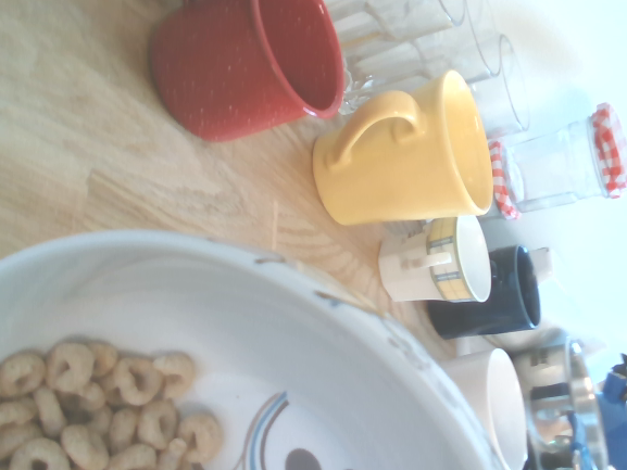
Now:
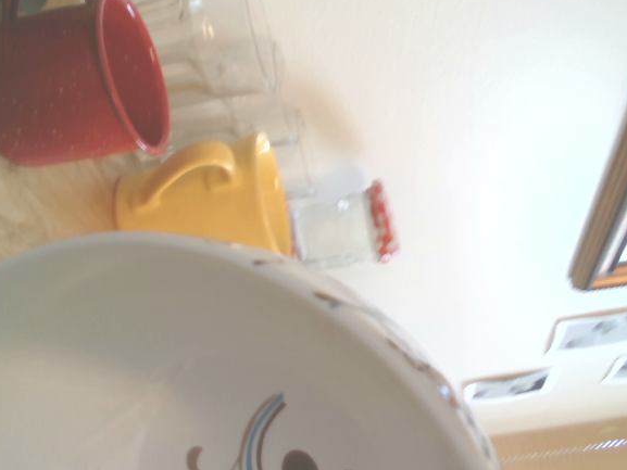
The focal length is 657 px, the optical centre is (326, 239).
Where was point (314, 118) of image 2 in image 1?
[523, 43]
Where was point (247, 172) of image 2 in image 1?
[433, 119]
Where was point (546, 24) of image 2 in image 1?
out of view
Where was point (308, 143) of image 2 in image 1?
[517, 72]
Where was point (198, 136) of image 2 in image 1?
[390, 84]
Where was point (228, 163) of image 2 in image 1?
[410, 113]
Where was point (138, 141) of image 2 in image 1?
[305, 108]
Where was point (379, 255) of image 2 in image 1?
[607, 190]
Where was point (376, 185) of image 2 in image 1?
[601, 109]
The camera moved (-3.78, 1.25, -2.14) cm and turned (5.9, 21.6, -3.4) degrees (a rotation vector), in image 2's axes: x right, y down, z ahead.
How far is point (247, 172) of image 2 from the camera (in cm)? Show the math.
In image 1: (433, 119)
Lens distortion: small
Without the rotation = (433, 119) rotated by (-5.9, -21.6, 3.4) degrees = (187, 187)
Parallax in x = 187 − 247 = -60 px
Pixels from centre = 187 − 326 = -139 px
Depth = (focal length × move right − pixels from centre × move ahead) / parallax = (657 × (-3.78) − (-139) × (-2.14)) / (-60) = (-2483.46 − 297.46) / (-60) = -2780.92 / (-60) = 46.3 cm
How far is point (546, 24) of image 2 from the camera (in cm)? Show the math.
In image 1: out of view, so can't triangulate
Estimated depth ≈ 59.4 cm
